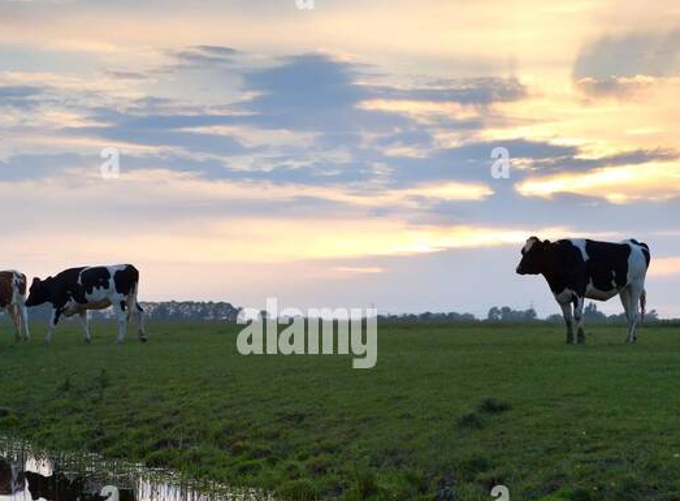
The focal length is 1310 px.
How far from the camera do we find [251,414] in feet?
95.1

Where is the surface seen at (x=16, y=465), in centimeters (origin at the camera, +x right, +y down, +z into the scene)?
(-691, 456, 2739)

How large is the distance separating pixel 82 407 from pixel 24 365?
37.4ft

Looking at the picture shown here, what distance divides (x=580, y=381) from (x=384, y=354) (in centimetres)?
1276

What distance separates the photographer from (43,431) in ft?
104

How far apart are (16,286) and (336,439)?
38.8 m

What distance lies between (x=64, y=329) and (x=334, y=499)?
55715 mm

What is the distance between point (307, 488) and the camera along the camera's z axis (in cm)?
2204

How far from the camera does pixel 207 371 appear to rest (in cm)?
3748

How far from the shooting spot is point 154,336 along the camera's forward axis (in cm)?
6284

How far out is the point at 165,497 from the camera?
73.6ft

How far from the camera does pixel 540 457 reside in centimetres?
2124

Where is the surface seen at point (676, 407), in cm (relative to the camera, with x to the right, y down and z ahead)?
(627, 294, 2435)

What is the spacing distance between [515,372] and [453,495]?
10.8m

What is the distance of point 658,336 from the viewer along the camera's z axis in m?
47.7

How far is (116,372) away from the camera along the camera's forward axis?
129ft

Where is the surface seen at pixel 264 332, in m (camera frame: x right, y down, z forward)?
(-3.02, 3.29, 52.21)
